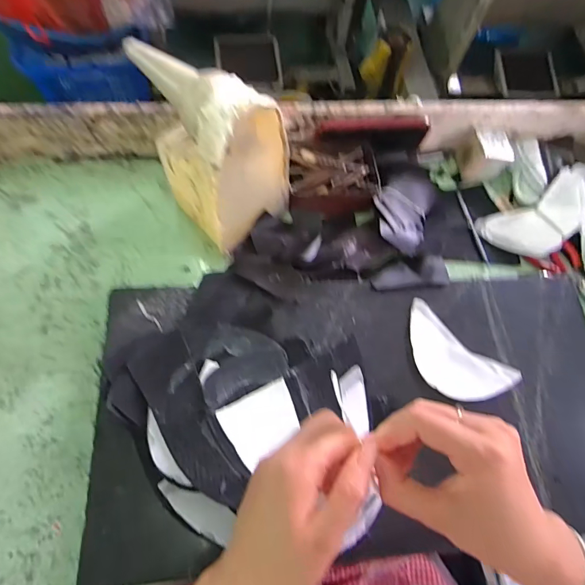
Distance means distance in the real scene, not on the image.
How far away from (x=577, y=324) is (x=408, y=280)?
224 millimetres

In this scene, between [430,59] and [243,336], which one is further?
[430,59]

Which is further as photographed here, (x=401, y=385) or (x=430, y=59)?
(x=430, y=59)

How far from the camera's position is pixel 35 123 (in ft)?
1.70

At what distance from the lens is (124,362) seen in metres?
0.43

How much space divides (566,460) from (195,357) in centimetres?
42.4

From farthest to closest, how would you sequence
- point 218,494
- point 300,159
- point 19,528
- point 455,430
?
point 300,159, point 19,528, point 218,494, point 455,430

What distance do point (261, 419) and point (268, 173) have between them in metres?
0.28

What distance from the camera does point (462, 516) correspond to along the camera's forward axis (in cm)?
23.7

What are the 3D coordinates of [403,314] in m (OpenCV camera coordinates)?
(0.136, 0.026, 0.488)

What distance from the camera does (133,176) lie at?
572 mm

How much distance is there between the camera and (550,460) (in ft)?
1.43

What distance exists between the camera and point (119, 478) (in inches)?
15.57

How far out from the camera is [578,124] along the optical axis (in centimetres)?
59.4

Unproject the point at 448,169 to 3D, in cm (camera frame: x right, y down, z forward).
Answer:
(24.6, -19.3, 62.6)

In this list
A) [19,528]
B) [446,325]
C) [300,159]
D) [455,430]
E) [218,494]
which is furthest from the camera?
[300,159]

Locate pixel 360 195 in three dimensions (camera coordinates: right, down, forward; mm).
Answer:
(96, -137, 561)

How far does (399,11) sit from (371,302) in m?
1.78

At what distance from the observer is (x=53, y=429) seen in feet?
1.42

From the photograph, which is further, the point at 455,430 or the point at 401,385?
the point at 401,385

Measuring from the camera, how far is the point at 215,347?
42.9 cm

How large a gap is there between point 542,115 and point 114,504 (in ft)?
2.44

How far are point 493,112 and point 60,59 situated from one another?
1.54 meters
